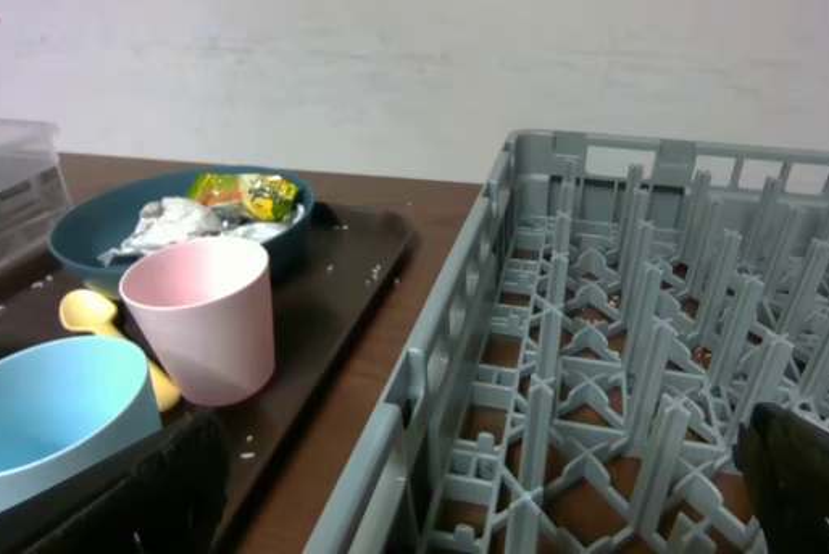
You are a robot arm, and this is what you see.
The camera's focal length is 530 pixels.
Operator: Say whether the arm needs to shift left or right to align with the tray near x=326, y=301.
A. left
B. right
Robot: A
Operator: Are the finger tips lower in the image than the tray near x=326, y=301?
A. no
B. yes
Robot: B
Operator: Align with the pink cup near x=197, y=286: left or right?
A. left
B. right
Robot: A
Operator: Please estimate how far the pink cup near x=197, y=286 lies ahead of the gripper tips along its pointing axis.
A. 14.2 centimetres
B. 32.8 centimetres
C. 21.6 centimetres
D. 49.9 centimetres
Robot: C
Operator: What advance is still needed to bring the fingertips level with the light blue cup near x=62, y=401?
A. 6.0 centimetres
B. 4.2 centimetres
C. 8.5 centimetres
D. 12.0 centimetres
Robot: D
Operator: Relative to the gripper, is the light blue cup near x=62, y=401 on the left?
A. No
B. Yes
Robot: B
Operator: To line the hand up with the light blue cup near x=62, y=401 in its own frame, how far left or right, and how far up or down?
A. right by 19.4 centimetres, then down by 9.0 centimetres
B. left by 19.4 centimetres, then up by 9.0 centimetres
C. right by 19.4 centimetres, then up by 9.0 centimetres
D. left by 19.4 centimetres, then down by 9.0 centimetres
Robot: D
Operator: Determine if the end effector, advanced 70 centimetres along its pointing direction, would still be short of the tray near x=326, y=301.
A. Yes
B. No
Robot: B
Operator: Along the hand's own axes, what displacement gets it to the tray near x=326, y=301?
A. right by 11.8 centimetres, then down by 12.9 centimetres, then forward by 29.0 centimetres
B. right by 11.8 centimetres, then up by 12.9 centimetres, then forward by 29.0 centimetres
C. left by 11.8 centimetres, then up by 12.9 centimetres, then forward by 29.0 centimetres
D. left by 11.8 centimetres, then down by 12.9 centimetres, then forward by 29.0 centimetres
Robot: D
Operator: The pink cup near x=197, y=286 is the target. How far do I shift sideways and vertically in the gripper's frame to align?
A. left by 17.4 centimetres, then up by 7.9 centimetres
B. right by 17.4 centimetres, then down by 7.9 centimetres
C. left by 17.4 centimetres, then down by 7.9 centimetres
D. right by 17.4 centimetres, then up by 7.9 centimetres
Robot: C
